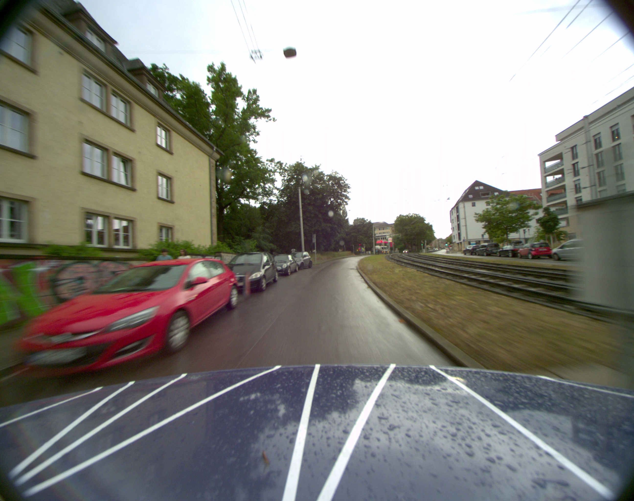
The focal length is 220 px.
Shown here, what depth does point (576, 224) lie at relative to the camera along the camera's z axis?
2049 mm

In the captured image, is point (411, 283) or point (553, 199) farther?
point (553, 199)

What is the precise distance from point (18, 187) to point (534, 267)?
2615 cm

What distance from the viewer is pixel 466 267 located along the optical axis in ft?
58.8

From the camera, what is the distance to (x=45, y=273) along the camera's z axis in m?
5.29

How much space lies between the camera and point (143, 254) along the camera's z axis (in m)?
12.2

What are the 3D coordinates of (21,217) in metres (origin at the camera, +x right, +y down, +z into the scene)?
(-12.69, -1.50, 9.52)

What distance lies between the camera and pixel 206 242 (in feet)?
68.4

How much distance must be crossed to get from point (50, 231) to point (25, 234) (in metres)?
0.73

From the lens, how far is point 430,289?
7447mm

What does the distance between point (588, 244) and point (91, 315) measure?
5.83 metres

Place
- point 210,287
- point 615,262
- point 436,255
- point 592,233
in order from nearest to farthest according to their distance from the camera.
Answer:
point 615,262 → point 592,233 → point 210,287 → point 436,255

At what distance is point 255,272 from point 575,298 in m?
8.18

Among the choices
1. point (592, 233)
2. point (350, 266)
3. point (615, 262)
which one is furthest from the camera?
point (350, 266)

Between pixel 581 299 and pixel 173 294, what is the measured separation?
17.3 ft

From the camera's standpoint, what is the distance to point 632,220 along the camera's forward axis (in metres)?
1.62

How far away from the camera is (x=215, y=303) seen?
508 cm

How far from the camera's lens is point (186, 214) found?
1849 cm

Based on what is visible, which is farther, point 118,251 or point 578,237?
point 118,251

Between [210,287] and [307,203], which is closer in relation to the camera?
[210,287]

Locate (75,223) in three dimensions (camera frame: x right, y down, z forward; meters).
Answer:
(-11.95, -1.43, 10.98)

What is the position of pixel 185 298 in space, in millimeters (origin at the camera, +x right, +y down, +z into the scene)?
(-2391, 820, 4000)

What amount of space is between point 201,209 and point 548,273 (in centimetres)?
2463
